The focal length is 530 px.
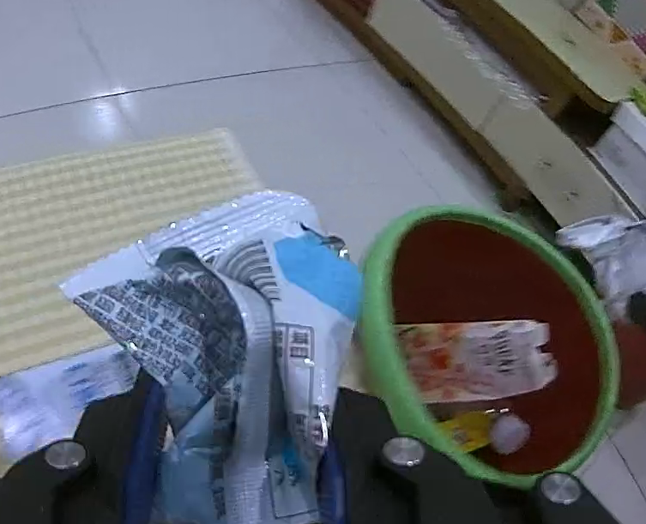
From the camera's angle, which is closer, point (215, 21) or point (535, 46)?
point (535, 46)

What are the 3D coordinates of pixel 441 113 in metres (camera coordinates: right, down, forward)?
(0.339, -0.405, 1.413)

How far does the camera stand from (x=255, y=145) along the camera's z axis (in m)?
1.080

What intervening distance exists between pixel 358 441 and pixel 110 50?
49.12 inches

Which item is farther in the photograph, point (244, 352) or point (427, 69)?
point (427, 69)

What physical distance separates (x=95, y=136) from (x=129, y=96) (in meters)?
0.148

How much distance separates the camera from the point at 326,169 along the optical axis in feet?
3.649

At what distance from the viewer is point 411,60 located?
1343 mm

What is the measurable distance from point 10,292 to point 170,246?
0.235m

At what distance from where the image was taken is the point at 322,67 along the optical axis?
1342 millimetres

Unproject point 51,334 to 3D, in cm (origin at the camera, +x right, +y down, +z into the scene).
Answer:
(-15.8, 4.5, 28.2)

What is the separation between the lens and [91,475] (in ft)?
0.244

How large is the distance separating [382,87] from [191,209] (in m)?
1.139

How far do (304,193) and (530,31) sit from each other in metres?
0.632

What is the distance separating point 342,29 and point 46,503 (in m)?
1.635

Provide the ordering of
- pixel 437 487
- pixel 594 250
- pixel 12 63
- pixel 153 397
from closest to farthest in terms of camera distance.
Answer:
pixel 437 487, pixel 153 397, pixel 594 250, pixel 12 63

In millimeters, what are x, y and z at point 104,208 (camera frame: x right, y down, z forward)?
(-151, -36, 345)

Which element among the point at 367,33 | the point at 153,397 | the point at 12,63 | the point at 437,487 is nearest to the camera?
the point at 437,487

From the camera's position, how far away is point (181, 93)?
3.590 feet

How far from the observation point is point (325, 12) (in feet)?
5.067

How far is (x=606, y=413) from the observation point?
14.39 inches

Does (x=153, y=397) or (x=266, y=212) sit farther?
(x=266, y=212)

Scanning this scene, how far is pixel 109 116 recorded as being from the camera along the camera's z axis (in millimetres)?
980
